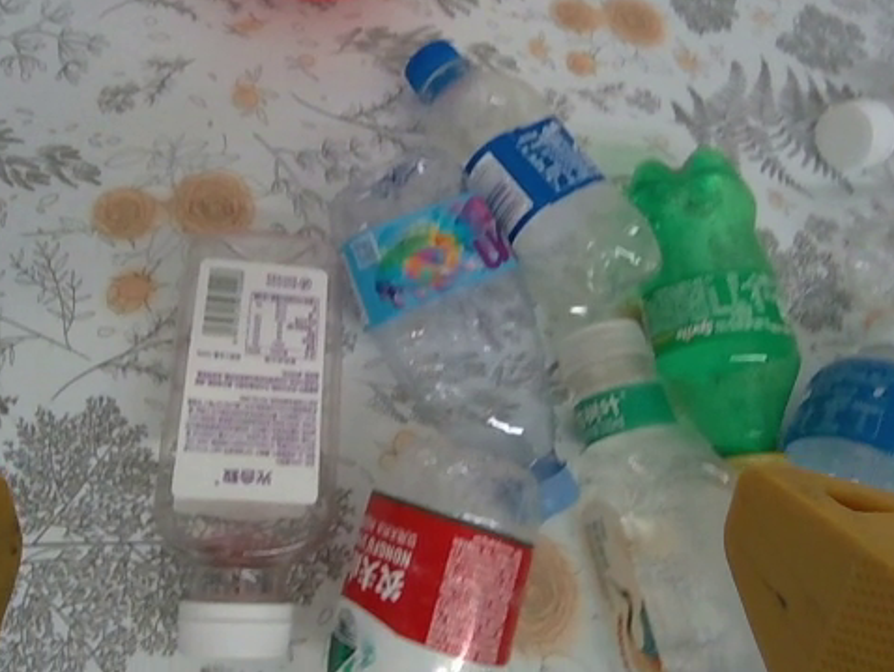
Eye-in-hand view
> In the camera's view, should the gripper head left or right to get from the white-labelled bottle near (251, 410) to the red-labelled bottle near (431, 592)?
right
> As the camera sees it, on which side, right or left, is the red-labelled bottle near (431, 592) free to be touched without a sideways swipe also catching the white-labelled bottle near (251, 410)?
right
